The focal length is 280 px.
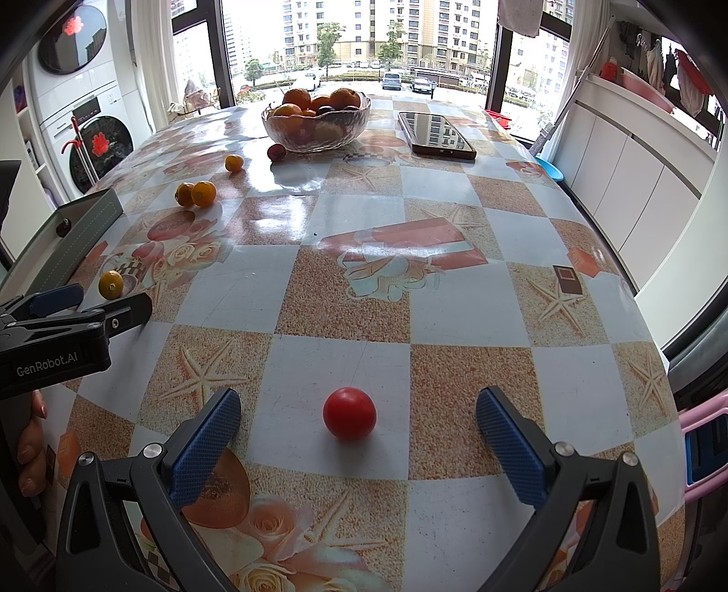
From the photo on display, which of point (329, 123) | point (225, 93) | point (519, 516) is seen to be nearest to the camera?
point (519, 516)

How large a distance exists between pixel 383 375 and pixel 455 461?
49 mm

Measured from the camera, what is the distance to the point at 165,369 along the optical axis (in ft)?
0.394

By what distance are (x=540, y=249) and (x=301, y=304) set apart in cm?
17.1

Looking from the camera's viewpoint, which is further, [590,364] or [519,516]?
[590,364]

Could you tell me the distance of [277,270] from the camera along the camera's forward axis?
158mm

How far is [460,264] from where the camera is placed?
16.0cm

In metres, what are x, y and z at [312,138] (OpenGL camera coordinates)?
(-0.045, 0.176, -0.243)

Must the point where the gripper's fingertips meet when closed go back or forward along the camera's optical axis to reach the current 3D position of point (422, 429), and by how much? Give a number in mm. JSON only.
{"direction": "back", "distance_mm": 23}

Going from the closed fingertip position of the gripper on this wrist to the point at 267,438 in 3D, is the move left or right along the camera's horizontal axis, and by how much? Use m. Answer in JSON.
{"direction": "left", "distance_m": 0.038}

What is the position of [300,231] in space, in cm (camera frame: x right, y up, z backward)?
(-3.7, 5.3, -17.8)

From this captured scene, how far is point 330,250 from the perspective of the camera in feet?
0.548

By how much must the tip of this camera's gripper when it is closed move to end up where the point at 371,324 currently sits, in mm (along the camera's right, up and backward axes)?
(6, 30, -7)

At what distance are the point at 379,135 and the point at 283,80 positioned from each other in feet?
10.634

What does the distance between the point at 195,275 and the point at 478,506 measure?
197mm

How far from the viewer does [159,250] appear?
0.177 metres

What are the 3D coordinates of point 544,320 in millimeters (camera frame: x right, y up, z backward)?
(108, -5, -135)

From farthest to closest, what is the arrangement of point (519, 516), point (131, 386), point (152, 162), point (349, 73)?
point (349, 73), point (152, 162), point (131, 386), point (519, 516)

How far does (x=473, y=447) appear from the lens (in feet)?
0.325

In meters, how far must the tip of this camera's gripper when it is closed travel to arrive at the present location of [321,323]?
0.037

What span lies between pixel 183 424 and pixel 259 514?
46 millimetres

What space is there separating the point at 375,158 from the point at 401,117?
14.8 cm

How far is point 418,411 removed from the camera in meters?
0.111

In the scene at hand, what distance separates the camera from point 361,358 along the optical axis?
0.412ft

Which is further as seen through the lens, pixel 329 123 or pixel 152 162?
pixel 152 162

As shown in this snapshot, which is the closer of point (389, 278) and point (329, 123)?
point (389, 278)

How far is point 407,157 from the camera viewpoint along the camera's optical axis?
25.4 centimetres
